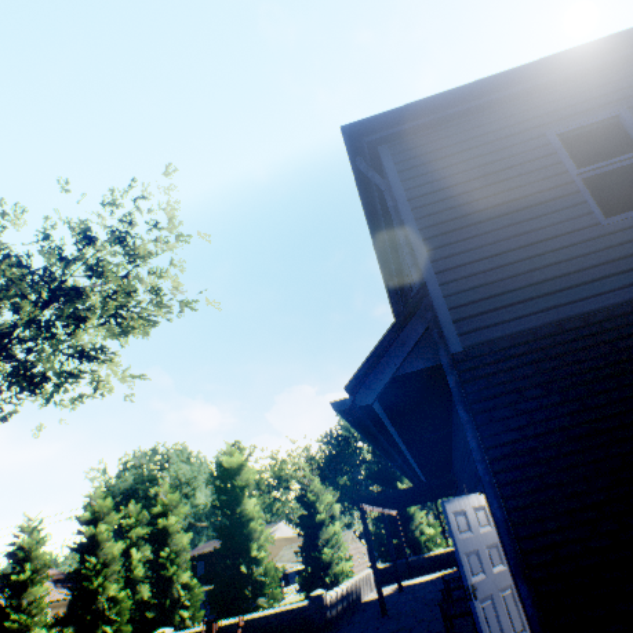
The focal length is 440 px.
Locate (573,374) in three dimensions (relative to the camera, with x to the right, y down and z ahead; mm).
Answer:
(2607, 589, 4268)

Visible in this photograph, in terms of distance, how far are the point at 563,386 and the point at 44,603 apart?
40.3 m

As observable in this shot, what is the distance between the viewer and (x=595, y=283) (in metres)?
4.59

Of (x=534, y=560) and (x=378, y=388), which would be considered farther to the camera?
(x=378, y=388)

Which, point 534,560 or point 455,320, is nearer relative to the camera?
point 534,560

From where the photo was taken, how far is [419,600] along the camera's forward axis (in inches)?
531

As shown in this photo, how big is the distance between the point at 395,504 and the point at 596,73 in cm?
1651

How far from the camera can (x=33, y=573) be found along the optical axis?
33.5m

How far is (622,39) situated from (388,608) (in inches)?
595

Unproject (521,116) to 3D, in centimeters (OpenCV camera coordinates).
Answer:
(279, -270, 578)

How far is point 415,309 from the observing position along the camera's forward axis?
16.6ft

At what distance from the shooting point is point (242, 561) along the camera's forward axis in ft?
94.6

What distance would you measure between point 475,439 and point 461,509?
2.46m

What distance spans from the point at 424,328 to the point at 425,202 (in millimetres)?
1744

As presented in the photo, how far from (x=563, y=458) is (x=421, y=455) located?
7.07m

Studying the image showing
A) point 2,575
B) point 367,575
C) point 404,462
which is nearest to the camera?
point 404,462

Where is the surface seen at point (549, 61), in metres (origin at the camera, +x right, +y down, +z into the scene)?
(3.02, -3.29, 5.50)

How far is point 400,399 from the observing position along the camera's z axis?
5.88 meters

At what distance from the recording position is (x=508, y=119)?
582 centimetres

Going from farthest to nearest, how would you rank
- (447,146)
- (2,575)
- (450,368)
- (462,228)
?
1. (2,575)
2. (447,146)
3. (462,228)
4. (450,368)

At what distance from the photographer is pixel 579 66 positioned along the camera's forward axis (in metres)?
5.66

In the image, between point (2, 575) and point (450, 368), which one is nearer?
point (450, 368)

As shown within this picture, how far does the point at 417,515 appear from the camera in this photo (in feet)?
91.6
